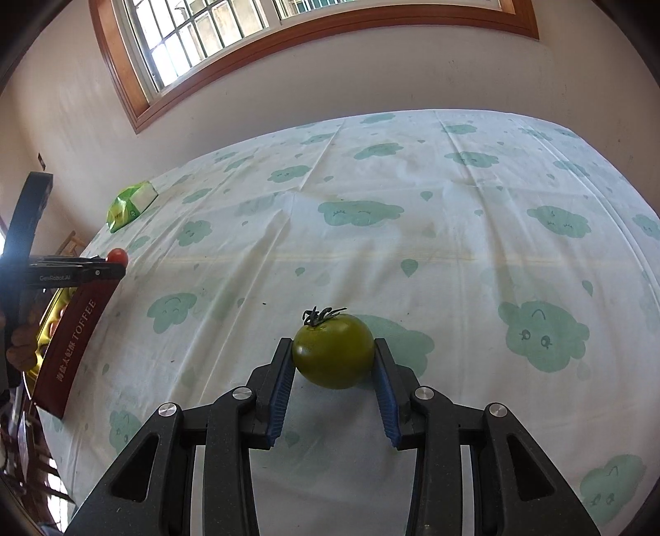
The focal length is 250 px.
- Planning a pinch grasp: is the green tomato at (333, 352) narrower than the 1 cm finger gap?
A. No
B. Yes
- A. No
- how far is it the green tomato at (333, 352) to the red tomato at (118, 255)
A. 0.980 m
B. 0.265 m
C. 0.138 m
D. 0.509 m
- B. 0.265 m
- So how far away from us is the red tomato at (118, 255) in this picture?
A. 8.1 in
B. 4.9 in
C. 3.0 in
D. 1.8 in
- A. 8.1 in
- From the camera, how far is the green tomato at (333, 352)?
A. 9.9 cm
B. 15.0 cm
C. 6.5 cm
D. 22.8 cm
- A. 9.9 cm
